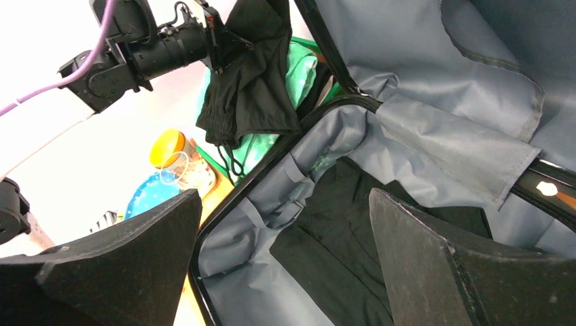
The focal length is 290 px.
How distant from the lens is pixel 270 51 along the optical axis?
518 millimetres

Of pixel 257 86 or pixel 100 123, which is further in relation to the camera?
pixel 100 123

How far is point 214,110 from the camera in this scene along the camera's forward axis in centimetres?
51.5

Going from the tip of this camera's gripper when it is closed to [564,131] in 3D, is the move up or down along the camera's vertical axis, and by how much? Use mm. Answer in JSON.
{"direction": "up", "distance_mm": 49}

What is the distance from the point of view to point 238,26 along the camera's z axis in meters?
0.490

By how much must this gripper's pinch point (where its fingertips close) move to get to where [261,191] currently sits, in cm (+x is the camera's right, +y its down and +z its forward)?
(-3.6, 3.7, 37.7)

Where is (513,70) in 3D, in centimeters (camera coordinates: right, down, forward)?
(24.2, -9.7, 30.6)

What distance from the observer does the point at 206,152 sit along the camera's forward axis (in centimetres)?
64.5

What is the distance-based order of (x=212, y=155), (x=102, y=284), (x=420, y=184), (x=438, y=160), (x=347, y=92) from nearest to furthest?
1. (x=102, y=284)
2. (x=438, y=160)
3. (x=420, y=184)
4. (x=347, y=92)
5. (x=212, y=155)

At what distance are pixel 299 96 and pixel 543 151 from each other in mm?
351

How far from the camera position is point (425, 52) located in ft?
1.305

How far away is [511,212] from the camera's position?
0.344 meters

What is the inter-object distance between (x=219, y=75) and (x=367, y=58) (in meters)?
0.256

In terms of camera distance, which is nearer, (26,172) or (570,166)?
(570,166)

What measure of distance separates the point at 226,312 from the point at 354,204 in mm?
262

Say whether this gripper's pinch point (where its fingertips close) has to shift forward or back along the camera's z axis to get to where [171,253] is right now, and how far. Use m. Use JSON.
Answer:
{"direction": "back", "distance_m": 0.039}

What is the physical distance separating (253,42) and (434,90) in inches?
12.23

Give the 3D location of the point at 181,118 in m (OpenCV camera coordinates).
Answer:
(-0.306, -0.127, 0.861)

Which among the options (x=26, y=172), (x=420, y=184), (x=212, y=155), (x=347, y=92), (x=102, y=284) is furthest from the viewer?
(x=26, y=172)

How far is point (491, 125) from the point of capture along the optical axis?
354 mm

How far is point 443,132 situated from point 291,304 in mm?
348

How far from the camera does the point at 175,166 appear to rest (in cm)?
73.7

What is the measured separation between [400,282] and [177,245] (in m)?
0.087

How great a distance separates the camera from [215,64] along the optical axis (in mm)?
477

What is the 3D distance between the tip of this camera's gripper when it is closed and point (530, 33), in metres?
0.311

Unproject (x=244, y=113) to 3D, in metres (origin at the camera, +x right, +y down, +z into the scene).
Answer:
(-0.070, -0.081, 0.500)

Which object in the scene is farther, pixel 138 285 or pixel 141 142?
pixel 141 142
